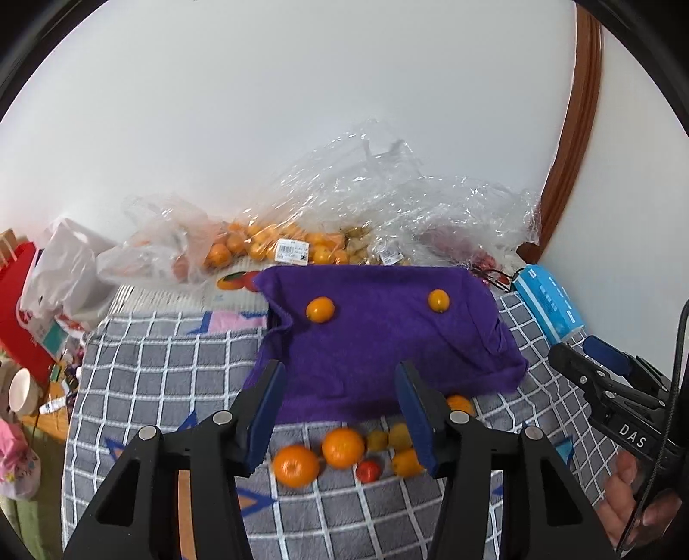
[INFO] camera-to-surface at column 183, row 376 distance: 263mm
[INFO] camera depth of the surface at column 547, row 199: 501mm
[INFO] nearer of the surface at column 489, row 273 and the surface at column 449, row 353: the surface at column 449, row 353
